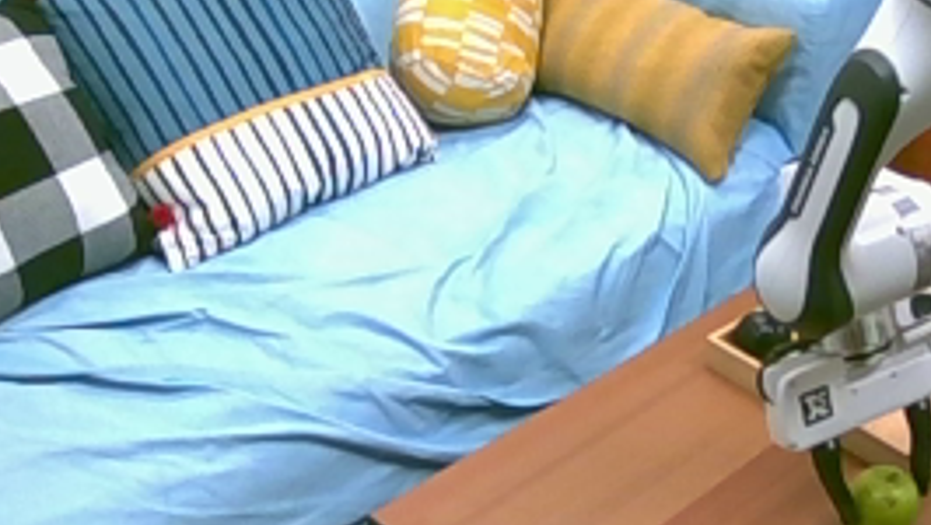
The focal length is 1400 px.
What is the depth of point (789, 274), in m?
1.099
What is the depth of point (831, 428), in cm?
125.9
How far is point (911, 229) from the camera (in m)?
1.125
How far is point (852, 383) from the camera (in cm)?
126.5
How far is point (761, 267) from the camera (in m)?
1.131
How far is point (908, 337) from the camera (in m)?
1.267
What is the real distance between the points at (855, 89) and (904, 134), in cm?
4.8
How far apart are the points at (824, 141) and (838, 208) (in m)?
0.050
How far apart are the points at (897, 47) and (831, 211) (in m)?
0.133
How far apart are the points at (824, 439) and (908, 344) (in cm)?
11.9
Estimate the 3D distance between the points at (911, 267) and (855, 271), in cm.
5.9
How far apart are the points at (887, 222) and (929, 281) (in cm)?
6.7
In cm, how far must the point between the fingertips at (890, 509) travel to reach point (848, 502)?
5.8
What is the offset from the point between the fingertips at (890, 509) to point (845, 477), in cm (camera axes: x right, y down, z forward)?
-4.9, -3.3, -4.1
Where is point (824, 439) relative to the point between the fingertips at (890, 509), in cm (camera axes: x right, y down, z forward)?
-7.2, -7.0, -6.5
